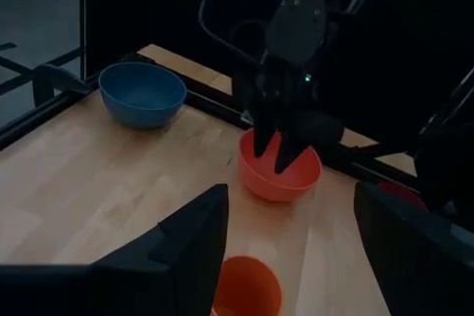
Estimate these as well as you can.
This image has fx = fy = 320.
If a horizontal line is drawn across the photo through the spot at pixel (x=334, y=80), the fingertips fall below it.
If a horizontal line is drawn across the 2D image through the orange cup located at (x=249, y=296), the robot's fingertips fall above it.
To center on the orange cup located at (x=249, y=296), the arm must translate left.
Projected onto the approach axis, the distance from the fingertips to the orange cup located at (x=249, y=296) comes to 18.4 cm.
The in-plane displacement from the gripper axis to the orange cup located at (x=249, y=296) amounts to 2.4 cm left and 23.5 cm down.
